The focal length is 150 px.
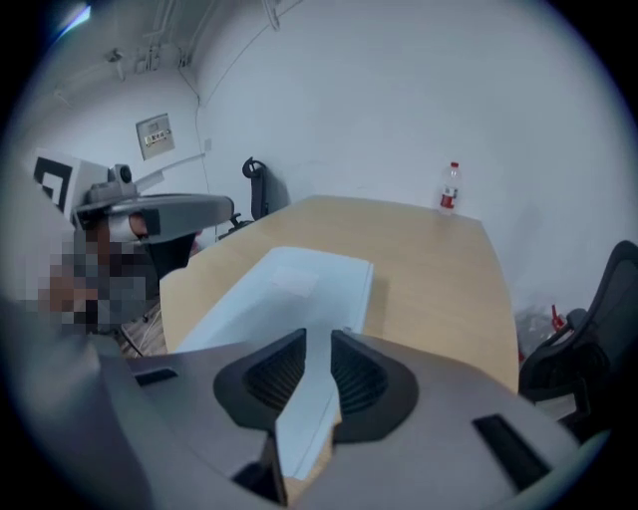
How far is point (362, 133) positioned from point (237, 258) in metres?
0.812

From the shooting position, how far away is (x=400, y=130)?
0.520 meters

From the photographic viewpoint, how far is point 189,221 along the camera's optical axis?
10.4 cm

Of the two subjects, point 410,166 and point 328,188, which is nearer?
point 410,166

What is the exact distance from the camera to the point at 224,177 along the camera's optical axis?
1651 mm

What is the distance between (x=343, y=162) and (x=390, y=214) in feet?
1.404

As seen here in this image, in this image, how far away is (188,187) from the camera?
168.9 cm

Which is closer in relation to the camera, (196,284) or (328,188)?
(196,284)

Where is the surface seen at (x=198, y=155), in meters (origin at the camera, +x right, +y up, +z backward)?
(-1.812, 1.488, -1.611)

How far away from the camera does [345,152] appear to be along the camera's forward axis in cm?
73.7

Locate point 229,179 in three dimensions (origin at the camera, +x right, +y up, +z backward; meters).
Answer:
(-1.142, 0.955, -1.588)

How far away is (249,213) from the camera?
5.442 ft

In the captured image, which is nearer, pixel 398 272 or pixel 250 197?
pixel 398 272

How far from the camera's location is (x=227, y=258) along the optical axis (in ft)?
1.610

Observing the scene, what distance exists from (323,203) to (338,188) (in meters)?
0.164

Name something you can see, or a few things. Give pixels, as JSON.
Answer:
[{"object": "folder", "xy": [290, 290]}]

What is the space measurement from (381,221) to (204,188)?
258.0cm

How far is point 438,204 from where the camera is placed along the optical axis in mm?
593
